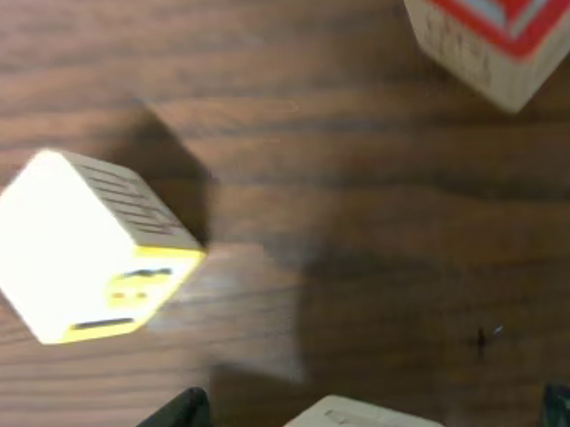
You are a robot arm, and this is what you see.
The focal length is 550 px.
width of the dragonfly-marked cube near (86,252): 39 mm
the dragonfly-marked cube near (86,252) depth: 110 mm
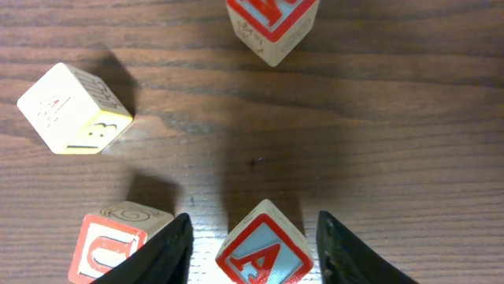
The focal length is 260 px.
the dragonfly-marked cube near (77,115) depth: 112 mm
